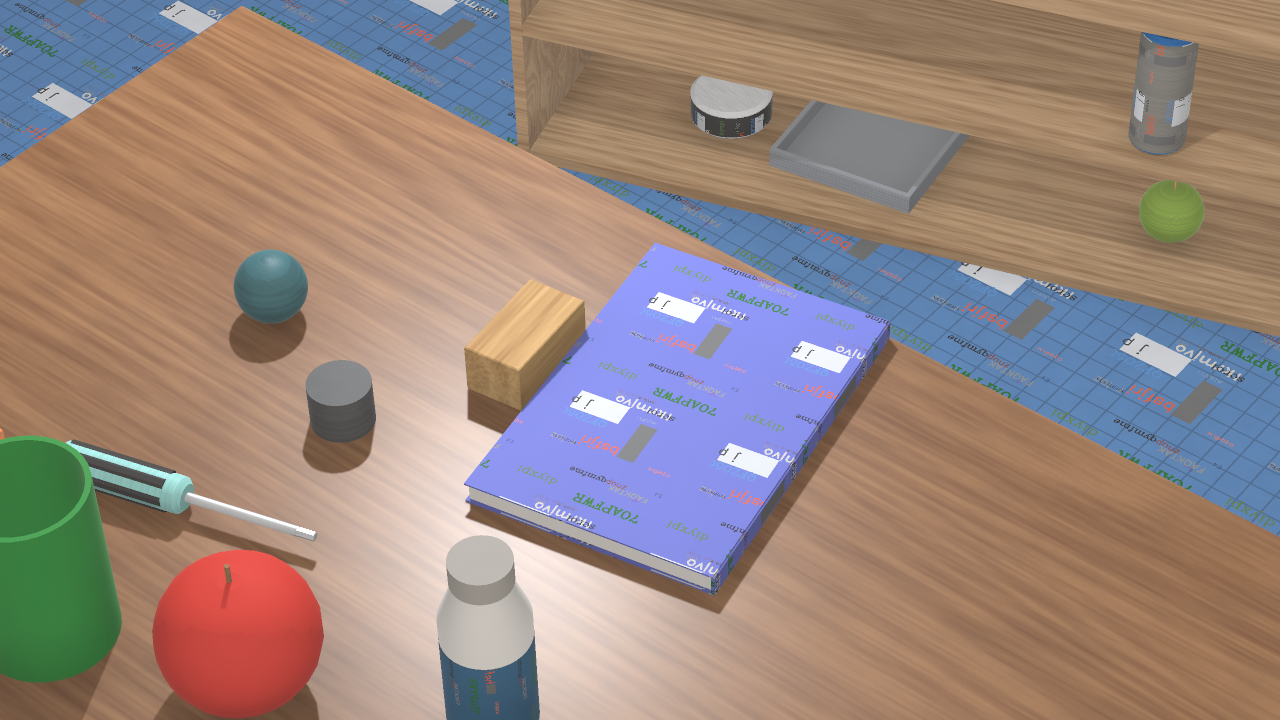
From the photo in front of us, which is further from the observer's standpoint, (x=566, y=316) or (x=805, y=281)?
(x=805, y=281)

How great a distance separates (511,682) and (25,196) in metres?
0.512

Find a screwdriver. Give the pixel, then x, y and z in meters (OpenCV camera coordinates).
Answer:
(162,488), at (-0.239, 0.064, 1.444)

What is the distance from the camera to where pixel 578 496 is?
4.732 ft

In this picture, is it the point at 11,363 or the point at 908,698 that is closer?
the point at 908,698

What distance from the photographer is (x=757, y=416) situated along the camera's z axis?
1.481 m

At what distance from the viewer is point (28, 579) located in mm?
1328

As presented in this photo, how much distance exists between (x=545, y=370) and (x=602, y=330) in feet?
0.134

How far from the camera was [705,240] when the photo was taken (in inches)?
113.26

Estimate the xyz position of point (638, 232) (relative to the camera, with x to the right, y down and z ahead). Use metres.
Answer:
(-0.001, -0.071, 1.608)

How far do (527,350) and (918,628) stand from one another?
0.257 meters

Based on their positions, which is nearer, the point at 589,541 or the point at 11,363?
the point at 589,541

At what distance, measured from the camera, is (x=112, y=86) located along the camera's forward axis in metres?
3.078

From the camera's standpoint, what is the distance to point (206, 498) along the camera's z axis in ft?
4.745

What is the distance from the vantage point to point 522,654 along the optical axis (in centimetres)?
128.9

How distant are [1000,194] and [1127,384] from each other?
11.11 inches

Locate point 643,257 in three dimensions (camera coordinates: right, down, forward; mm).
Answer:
(2, -56, 1573)

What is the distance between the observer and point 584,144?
297.1cm

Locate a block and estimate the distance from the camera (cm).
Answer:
[524,344], 149.9 cm
